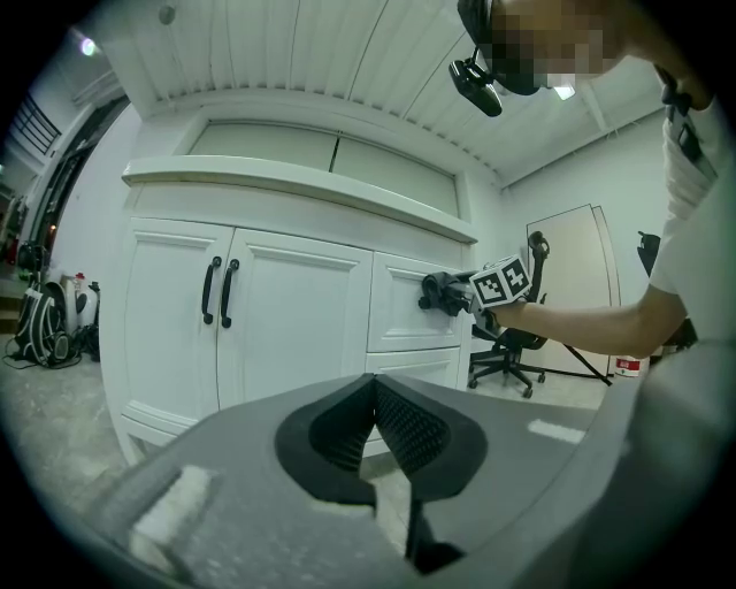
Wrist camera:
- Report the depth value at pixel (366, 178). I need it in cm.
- 164.3 cm
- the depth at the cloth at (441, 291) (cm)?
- 39.0 cm
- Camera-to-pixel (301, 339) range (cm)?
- 30.2 cm
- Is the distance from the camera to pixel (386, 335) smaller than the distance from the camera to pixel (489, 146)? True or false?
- true
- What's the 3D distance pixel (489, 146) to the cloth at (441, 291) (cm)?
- 285.7 cm
